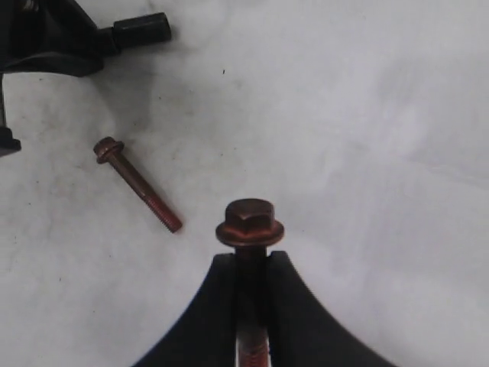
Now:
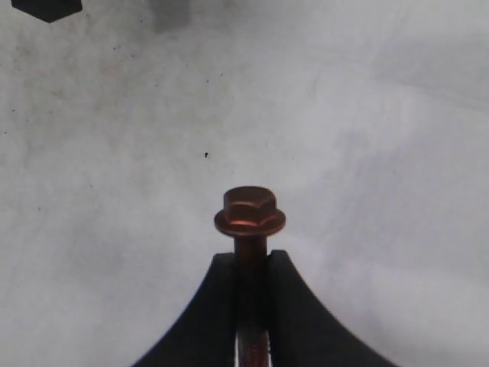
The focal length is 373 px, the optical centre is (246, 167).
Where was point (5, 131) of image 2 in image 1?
[29, 203]
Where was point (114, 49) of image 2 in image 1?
[134, 125]
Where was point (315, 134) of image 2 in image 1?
[325, 205]
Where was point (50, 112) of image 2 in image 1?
[73, 184]
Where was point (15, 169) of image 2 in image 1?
[38, 239]
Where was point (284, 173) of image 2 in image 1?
[296, 244]
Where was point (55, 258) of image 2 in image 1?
[74, 327]
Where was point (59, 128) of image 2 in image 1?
[80, 200]
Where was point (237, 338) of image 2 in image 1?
on the gripper
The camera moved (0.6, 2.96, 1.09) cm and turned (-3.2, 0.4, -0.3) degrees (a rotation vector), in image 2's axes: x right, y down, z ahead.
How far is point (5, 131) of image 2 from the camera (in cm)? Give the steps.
In image 1: (29, 203)
Lens distortion: small
Without the rotation = (29, 203) rotated by (3.2, -0.4, 0.3) degrees = (26, 181)
Parallax in y = 181 − 131 = 50 px
Pixels from centre = 181 − 167 = 14 px
Depth = (focal length × move down − pixels from centre × move ahead) ÷ parallax = (373 × 2.96 − 14 × 1.09) ÷ 50 = (1104.08 − 15.26) ÷ 50 = 1088.82 ÷ 50 = 21.8 cm
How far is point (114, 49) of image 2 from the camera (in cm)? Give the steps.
In image 1: (134, 125)
Lens distortion: small
Without the rotation = (134, 125) rotated by (3.2, -0.4, 0.3) degrees = (131, 103)
Parallax in y = 103 − 49 = 54 px
Pixels from centre = 103 − 167 = -64 px
Depth = (focal length × move down − pixels from centre × move ahead) ÷ parallax = (373 × 2.96 − (-64) × 1.09) ÷ 54 = (1104.08 − (-69.76)) ÷ 54 = 1173.84 ÷ 54 = 21.7 cm
